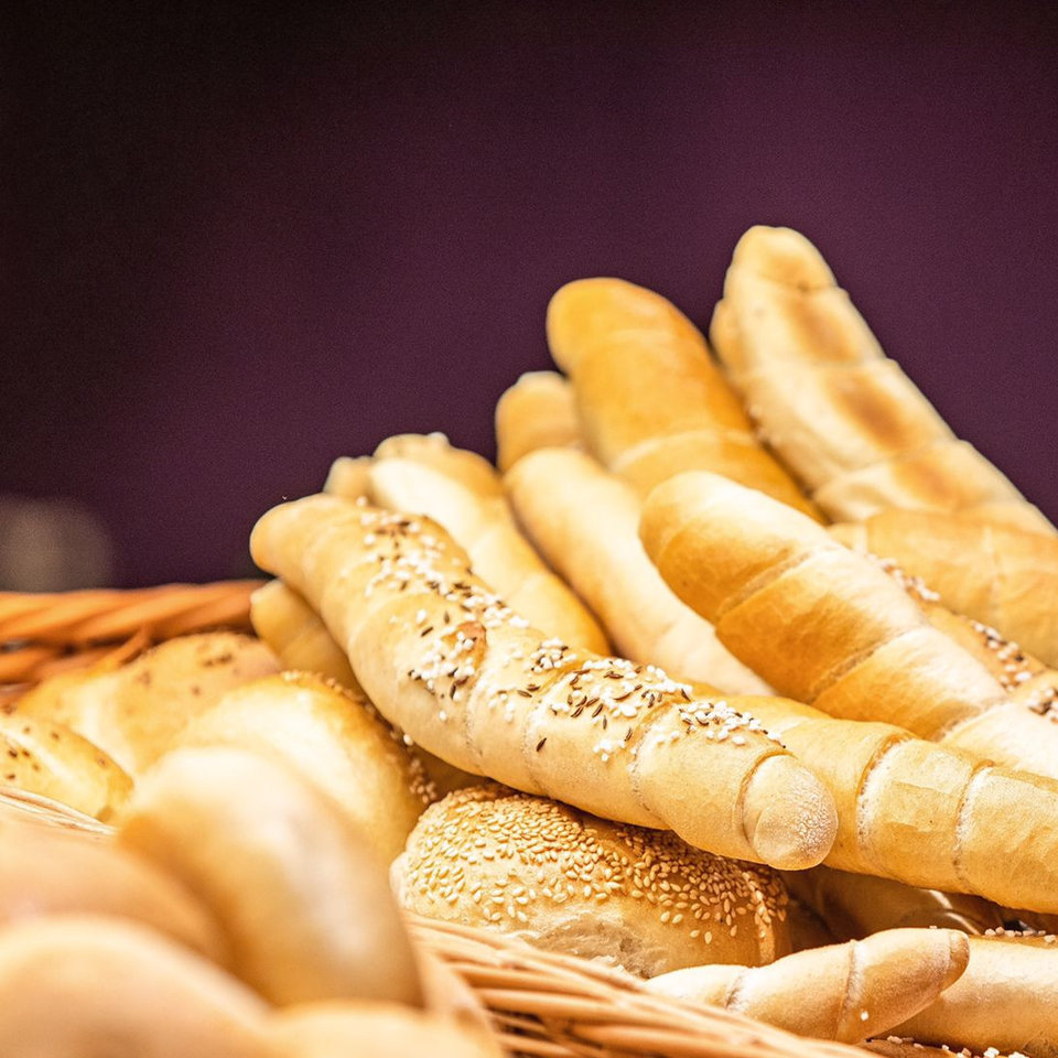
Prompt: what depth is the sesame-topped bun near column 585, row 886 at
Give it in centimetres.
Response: ~42.1 centimetres

